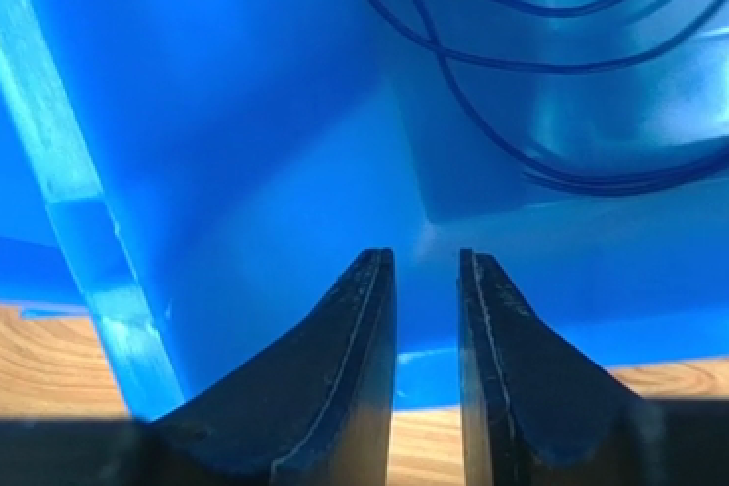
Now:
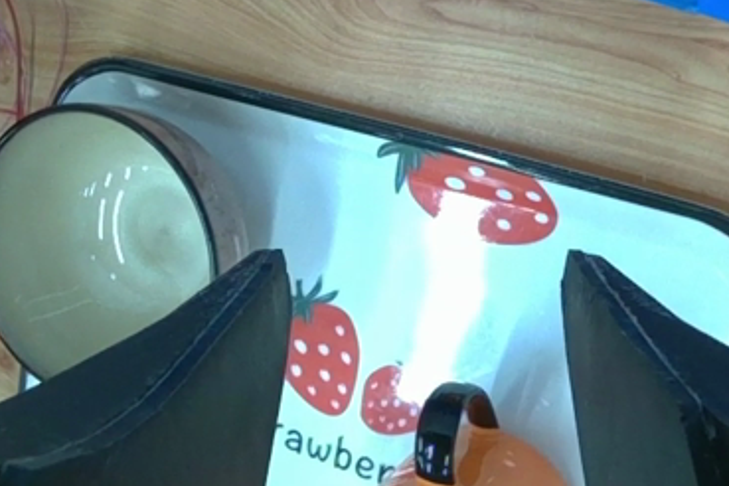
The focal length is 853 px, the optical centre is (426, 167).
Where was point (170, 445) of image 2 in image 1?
on the gripper
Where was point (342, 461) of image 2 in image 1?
out of view
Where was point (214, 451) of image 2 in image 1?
on the gripper
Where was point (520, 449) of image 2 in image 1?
out of view
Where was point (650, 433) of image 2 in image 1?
on the gripper
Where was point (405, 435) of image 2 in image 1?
out of view
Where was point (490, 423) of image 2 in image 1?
out of view
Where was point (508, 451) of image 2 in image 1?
out of view
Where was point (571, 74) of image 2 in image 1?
hidden
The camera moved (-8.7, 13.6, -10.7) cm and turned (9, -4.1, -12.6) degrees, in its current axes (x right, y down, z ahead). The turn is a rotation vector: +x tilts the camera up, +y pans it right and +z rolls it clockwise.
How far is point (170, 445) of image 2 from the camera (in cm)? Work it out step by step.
Match in image 1: it moves with the camera, so can't triangulate
Depth by eye ≈ 8.2 cm
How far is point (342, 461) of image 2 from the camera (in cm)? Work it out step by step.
Match in image 1: out of view, so can't triangulate
Depth by eye ≈ 40.2 cm
